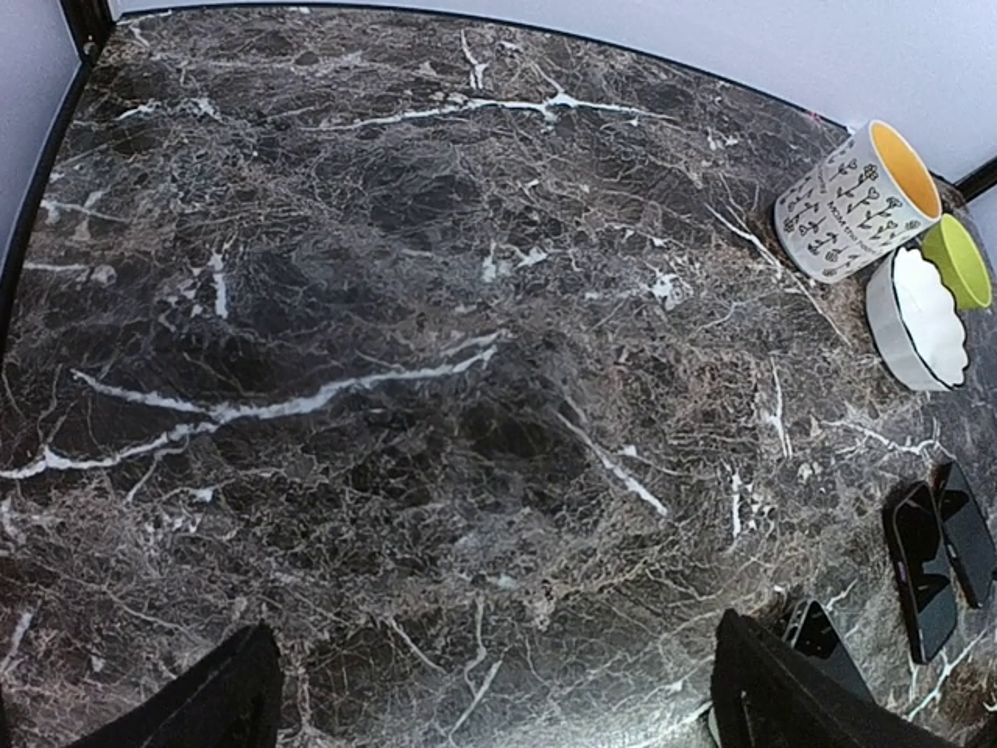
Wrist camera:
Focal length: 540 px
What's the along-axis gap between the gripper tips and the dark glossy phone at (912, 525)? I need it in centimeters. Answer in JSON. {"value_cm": 19}
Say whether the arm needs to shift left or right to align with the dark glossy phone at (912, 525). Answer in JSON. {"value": "right"}
